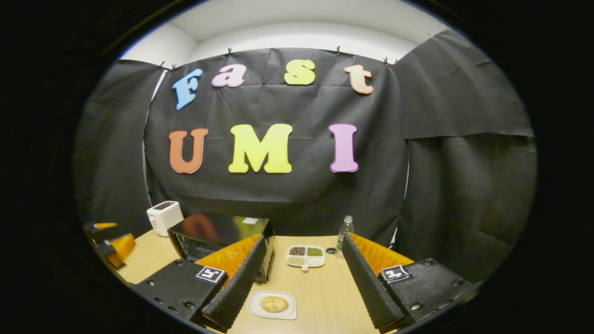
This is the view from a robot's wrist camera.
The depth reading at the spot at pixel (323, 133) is 0.838 metres.
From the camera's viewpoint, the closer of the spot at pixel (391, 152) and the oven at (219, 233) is the oven at (219, 233).
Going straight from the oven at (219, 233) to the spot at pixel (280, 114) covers 0.730 metres.
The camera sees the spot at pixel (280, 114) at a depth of 0.832 metres.
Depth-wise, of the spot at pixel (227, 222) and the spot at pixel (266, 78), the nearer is the spot at pixel (227, 222).
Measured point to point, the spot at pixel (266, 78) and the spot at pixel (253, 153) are 0.550 metres apart.
